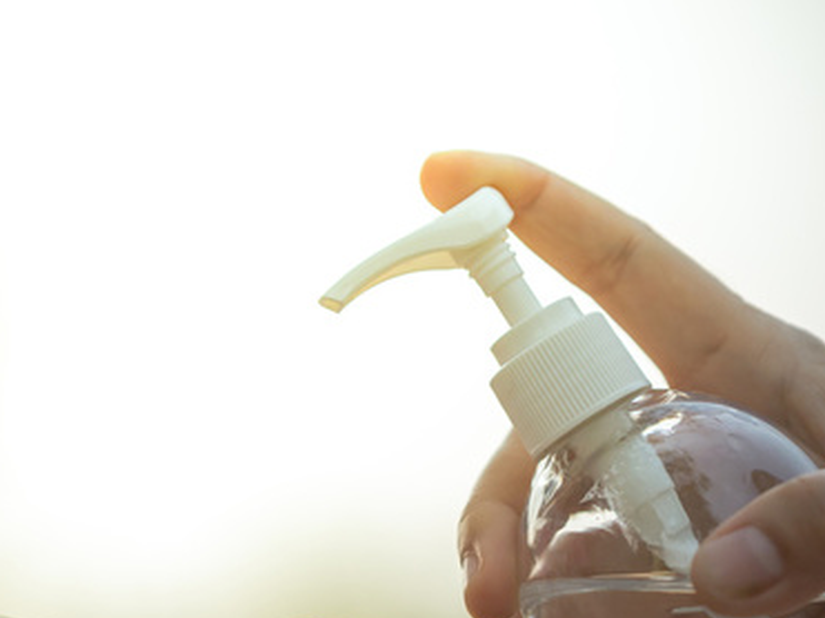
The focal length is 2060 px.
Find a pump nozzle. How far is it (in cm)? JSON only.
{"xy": [537, 336], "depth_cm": 41.5}
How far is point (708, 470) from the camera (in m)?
0.415
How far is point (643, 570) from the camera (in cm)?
41.2
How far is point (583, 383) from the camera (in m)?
0.412
